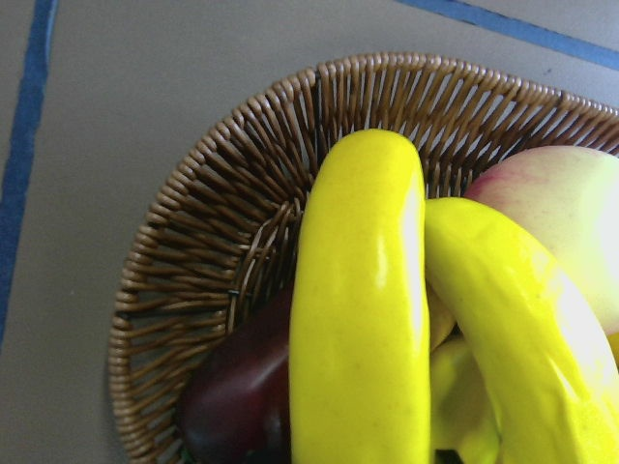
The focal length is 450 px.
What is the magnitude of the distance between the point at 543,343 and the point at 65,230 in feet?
0.608

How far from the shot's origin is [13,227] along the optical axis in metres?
0.185

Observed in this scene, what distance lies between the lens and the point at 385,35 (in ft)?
0.717

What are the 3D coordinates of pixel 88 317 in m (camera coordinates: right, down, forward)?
(-0.096, 0.038, 0.193)

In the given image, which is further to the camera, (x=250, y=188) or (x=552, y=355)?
(x=250, y=188)

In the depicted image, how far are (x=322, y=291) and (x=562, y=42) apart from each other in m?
0.213

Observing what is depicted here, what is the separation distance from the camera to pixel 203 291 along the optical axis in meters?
0.185

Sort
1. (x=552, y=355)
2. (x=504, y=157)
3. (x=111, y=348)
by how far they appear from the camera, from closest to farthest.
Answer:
(x=552, y=355)
(x=111, y=348)
(x=504, y=157)

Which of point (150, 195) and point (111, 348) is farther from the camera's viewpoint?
point (150, 195)

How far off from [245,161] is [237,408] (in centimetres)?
8.9

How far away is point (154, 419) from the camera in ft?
0.538

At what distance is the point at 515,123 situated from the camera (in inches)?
7.75

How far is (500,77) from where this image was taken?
0.597 ft

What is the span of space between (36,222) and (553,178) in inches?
8.13

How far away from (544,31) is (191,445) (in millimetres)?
260

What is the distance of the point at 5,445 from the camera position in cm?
18.8

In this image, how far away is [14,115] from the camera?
183 millimetres

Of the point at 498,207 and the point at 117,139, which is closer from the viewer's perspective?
the point at 498,207

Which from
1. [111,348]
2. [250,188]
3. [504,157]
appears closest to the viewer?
[111,348]

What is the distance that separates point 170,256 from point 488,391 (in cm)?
12.0

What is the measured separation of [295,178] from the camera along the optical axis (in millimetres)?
196

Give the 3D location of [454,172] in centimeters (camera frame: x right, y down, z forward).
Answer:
(6.9, -2.8, 21.5)

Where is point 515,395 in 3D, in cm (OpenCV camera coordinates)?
(6.3, 5.1, 13.7)
